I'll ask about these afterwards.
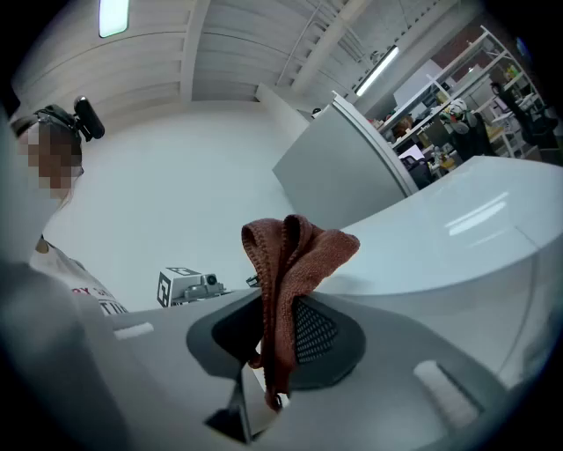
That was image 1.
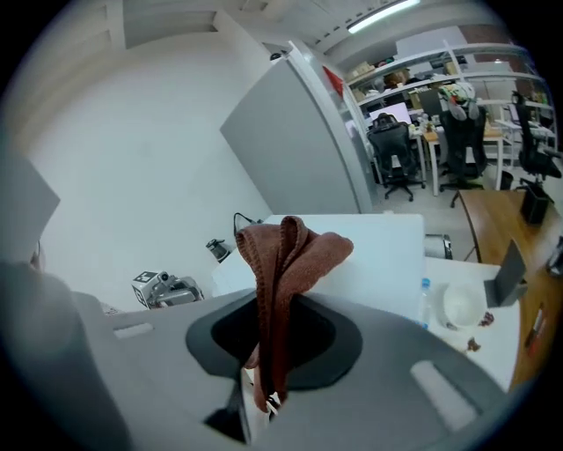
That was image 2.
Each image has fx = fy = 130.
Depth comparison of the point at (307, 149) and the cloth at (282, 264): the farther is the point at (307, 149).
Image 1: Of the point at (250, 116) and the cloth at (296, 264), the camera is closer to the cloth at (296, 264).
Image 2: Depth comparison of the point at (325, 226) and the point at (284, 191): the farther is the point at (284, 191).
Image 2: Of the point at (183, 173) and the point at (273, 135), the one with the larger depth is the point at (183, 173).
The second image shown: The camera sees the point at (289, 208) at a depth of 741 mm.
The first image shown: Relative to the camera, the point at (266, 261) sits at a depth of 87 mm.
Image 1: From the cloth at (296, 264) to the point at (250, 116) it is 1658 mm.
